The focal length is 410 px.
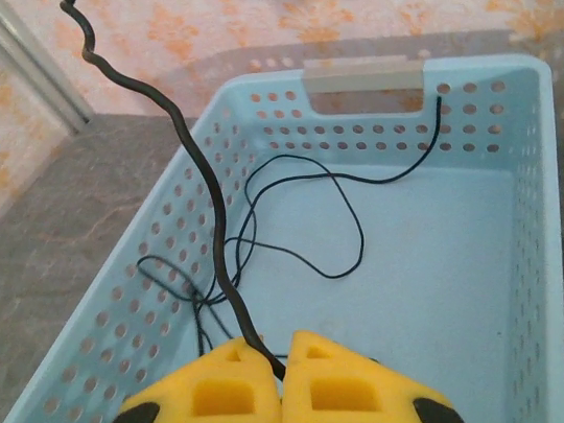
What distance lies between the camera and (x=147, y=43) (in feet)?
1.252

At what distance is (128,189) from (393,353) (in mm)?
291

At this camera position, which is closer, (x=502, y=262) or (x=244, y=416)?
(x=244, y=416)

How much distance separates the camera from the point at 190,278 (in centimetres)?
27.7

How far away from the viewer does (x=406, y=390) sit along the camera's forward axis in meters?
0.066

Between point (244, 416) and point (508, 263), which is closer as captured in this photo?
point (244, 416)

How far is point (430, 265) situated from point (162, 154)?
289mm

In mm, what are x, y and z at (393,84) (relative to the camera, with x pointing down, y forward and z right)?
(-81, 256, 70)

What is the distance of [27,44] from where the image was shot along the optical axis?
0.443 m

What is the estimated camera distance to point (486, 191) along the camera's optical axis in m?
0.268

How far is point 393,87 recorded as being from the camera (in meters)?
0.257

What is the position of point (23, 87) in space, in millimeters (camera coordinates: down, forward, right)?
(-146, 471, -304)

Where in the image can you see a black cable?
(219,222)

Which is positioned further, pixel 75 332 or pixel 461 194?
pixel 461 194

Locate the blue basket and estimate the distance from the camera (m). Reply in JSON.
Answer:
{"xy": [486, 109], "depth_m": 0.243}

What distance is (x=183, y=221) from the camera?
0.270m

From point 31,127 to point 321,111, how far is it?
386mm

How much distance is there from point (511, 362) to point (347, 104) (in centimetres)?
18.2

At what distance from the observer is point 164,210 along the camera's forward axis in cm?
25.5
